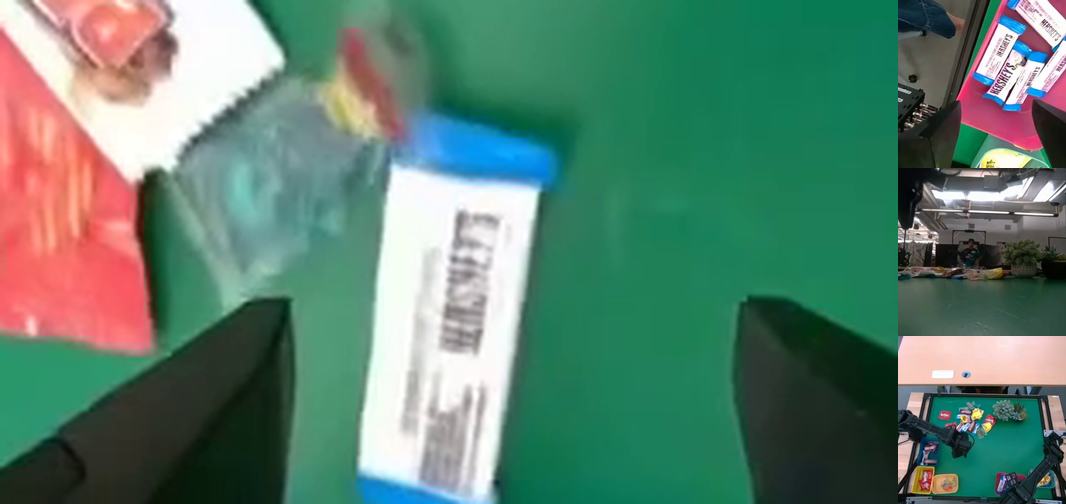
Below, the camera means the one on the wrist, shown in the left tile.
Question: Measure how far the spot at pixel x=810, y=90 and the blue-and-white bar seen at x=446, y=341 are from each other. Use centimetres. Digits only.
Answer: 8.6

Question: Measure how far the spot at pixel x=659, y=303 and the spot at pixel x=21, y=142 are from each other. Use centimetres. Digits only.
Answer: 14.1

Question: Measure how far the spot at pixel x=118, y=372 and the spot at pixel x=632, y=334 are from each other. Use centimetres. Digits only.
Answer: 12.2

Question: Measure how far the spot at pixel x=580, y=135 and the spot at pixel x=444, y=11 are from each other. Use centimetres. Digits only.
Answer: 3.6

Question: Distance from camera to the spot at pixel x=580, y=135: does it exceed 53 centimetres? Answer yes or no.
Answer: no

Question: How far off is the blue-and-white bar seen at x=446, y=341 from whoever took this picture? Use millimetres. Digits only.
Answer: 232

